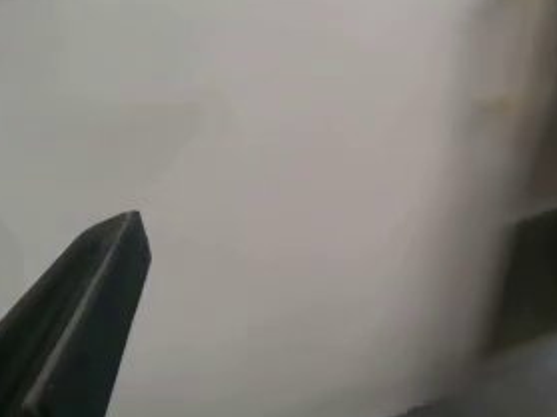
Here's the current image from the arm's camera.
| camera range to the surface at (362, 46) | 39.1 cm |
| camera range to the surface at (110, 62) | 35.1 cm |
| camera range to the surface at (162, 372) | 57.2 cm |
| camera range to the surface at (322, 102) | 41.1 cm |
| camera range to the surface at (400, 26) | 38.8 cm |
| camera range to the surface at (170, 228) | 44.6 cm |
